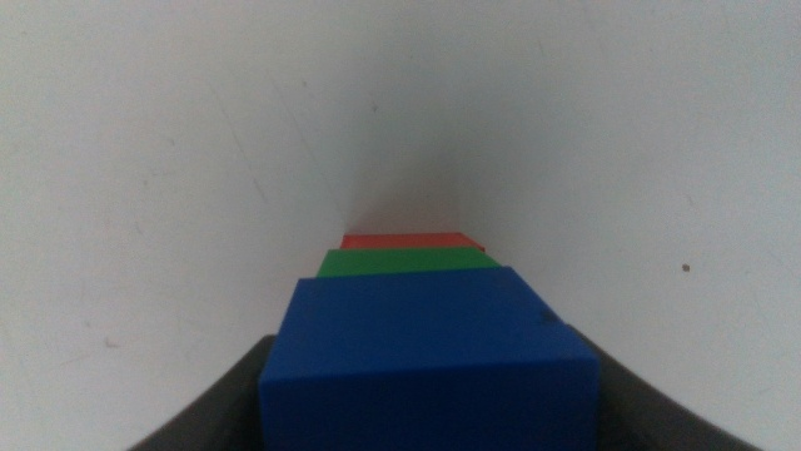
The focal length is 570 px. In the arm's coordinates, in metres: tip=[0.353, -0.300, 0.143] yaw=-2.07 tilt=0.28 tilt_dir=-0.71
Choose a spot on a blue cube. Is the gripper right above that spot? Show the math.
Blue cube: pixel (427, 361)
Where the gripper would land: (424, 364)
Gap right in the image: about -0.001 m
Gap up in the image: about 0.006 m
Image right, in the arm's axes = (cos(yaw), sin(yaw)) = (cos(-2.07), sin(-2.07)) = (-0.479, -0.878)
Image up, in the arm's axes = (-sin(yaw), cos(yaw)) = (0.878, -0.479)
Move = gap right * image right + gap up * image up = -0.001 * (-0.479, -0.878) + 0.006 * (0.878, -0.479) = (0.006, -0.002) m
Goal = tip + move = (0.353, -0.300) + (0.006, -0.002) = (0.359, -0.302) m
Distance to move = sqrt(0.006^2 + (-0.002)^2) = 0.006 m
Lined up (within 0.02 m)? 0.006 < 0.02, so yes
